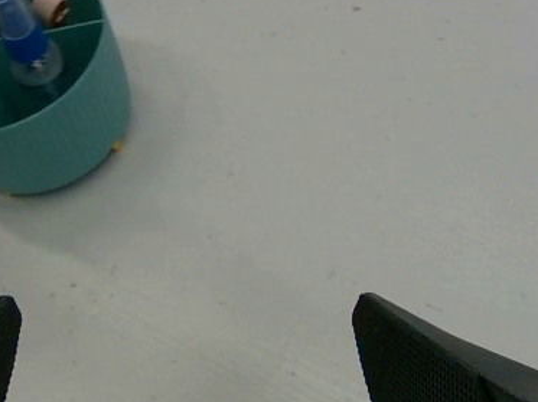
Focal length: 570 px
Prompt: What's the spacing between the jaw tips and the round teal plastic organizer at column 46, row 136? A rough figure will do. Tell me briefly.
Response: Approximately 23 centimetres.

